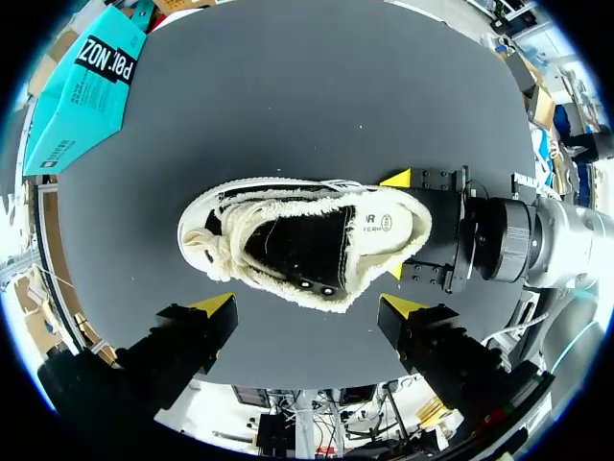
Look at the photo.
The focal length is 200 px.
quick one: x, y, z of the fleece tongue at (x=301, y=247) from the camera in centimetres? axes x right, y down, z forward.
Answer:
(-0.5, 1.5, 13.5)
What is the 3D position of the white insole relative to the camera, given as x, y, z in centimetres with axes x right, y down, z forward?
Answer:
(7.5, 0.0, 19.8)
